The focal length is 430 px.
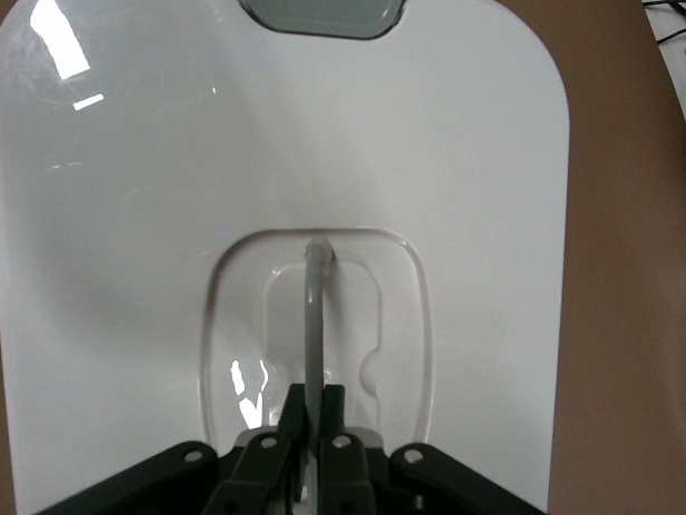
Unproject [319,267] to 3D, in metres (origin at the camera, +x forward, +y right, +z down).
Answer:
(0.170, -0.009, 0.004)

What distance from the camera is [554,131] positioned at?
18.9cm

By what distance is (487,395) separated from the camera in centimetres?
19.3

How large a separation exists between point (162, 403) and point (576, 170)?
0.47 m

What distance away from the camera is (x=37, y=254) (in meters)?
0.16

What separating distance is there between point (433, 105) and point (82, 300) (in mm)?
162

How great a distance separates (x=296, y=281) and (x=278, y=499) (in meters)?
0.09

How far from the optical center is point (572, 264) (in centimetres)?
48.3

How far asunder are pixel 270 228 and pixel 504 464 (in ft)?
0.49

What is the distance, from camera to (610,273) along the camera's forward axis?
1.574 ft

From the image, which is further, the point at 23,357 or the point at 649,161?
the point at 649,161

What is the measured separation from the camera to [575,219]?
0.48 meters

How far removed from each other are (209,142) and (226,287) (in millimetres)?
59

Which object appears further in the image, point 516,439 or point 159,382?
point 516,439

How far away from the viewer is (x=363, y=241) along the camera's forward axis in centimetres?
18.7

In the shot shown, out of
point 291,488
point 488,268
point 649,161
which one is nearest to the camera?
point 291,488

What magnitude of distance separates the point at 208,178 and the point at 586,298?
18.17 inches

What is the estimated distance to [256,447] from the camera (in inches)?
4.56

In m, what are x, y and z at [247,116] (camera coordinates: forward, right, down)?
(0.171, -0.038, -0.056)

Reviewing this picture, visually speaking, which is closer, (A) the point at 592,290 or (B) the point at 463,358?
(B) the point at 463,358

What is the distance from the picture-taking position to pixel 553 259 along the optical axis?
19.3cm

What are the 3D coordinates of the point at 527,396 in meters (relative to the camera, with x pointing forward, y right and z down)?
(0.196, 0.084, 0.064)

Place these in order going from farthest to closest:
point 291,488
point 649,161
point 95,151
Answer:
1. point 649,161
2. point 95,151
3. point 291,488
